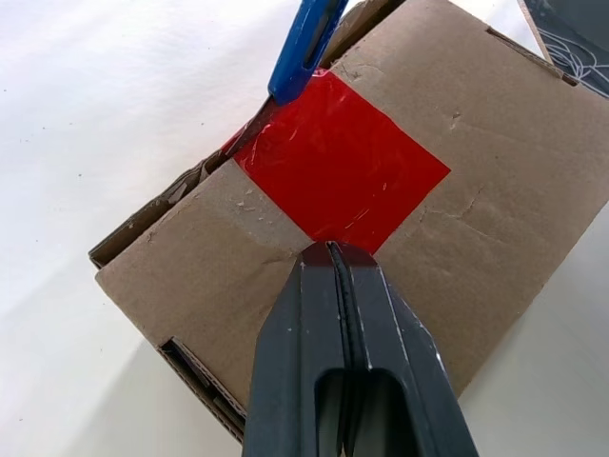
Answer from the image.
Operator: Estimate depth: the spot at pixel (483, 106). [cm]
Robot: It's roughly 11.9 cm from the lens.
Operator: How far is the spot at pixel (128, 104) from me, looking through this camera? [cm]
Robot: 17.9 cm, roughly.
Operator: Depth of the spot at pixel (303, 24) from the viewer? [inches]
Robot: 3.3 in or so.
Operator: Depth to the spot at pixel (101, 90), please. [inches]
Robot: Roughly 7.2 in.
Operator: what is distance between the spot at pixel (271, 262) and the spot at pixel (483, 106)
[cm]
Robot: Around 8.3 cm, point to point.
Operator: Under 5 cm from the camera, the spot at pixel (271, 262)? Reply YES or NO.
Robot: NO
